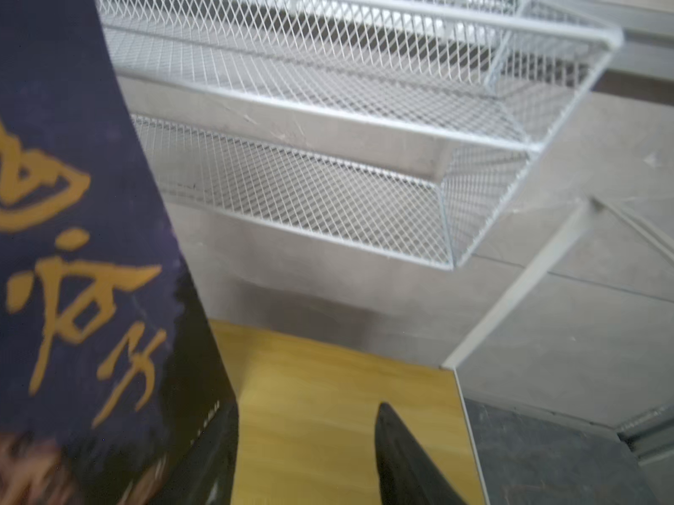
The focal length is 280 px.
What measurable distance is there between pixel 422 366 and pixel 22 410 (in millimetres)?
233

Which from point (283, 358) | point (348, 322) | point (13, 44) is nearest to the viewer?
point (13, 44)

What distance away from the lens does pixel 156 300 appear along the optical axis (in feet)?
0.363

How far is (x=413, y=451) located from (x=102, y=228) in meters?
0.110

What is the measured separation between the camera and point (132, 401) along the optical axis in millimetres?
109

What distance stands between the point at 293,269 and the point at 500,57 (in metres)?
0.289

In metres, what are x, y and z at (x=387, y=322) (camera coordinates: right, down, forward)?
(0.071, 0.097, 0.427)

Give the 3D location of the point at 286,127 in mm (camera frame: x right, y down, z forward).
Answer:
(-52, -117, 280)

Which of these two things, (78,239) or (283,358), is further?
(283,358)

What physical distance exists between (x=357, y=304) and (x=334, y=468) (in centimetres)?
24.7

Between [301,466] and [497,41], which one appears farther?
[497,41]

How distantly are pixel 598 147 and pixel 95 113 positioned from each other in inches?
13.69

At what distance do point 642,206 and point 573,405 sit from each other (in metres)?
0.331

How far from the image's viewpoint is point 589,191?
0.287 metres

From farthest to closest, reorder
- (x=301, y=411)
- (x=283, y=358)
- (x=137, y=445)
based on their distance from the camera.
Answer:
(x=283, y=358) → (x=301, y=411) → (x=137, y=445)

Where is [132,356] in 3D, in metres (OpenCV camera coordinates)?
(-0.082, 0.039, 0.105)

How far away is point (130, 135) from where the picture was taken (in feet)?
0.289

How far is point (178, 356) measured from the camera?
0.129 metres

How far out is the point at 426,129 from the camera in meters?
0.146

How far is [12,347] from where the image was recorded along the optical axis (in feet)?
0.224

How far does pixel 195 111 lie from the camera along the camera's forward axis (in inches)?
10.92

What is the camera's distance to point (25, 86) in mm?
62

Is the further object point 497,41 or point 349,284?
point 349,284
